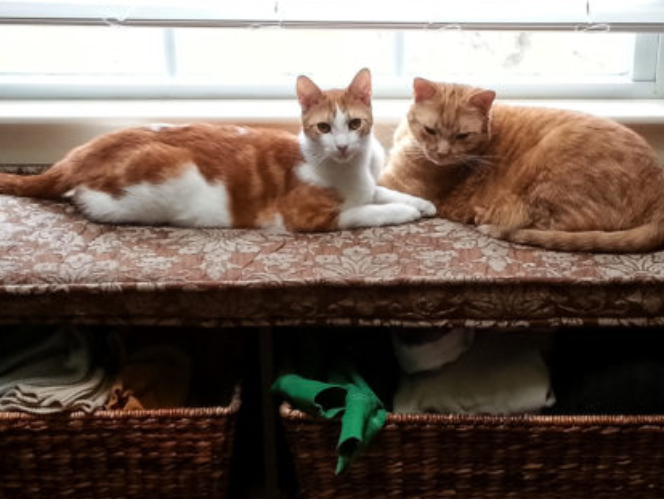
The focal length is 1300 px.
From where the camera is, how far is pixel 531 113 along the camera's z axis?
2.00 metres

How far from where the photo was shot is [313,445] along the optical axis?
1.86 metres

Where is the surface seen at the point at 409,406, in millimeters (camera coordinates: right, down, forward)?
(114, 230, 1892)

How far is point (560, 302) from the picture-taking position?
70.6 inches

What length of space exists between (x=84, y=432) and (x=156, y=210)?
34cm

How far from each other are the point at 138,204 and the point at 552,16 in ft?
2.45

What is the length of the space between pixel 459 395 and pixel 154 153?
575 millimetres

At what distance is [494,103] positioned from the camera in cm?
205

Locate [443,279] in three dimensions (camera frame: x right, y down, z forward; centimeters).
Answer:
(15, 4, 178)

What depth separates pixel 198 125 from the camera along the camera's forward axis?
201cm

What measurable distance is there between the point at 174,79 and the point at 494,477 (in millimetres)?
884

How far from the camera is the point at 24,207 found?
2003 millimetres

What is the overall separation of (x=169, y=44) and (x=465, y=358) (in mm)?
777

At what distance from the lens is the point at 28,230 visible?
1.93m

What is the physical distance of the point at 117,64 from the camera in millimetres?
2282

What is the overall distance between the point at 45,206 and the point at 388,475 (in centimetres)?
67

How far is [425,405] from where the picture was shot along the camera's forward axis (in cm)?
189

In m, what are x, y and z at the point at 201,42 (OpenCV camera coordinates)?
(-0.22, -0.36, 2.24)
